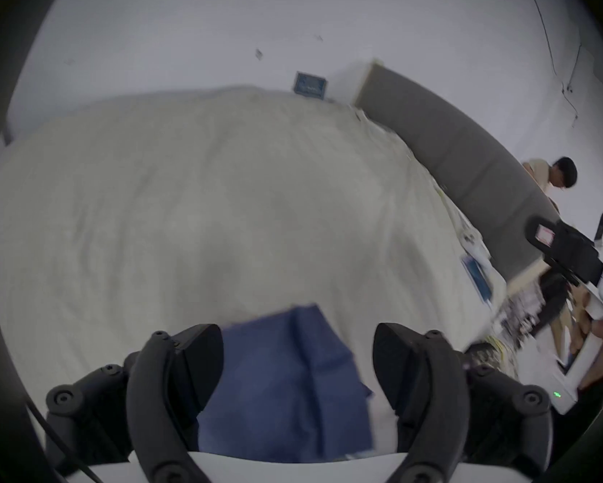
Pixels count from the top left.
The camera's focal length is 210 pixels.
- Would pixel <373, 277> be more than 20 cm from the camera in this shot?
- yes
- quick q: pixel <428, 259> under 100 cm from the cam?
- yes
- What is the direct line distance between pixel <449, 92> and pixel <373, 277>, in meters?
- approx 1.836 m
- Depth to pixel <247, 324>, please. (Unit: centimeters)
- The camera is 24.5 cm from pixel <247, 324>.
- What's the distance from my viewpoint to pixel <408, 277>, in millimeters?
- 376 mm.
